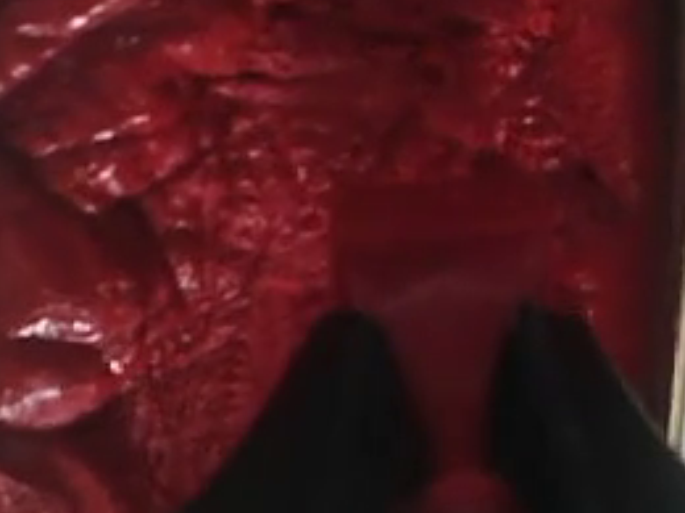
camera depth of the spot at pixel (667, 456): 0.092 m.
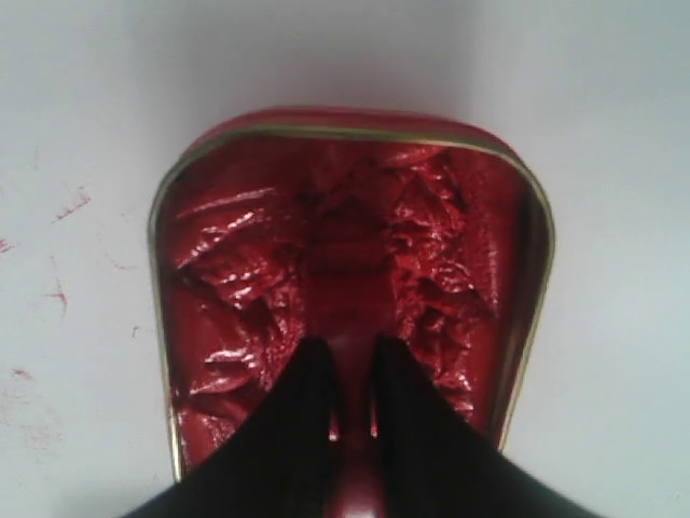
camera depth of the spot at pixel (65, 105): 0.149 m.
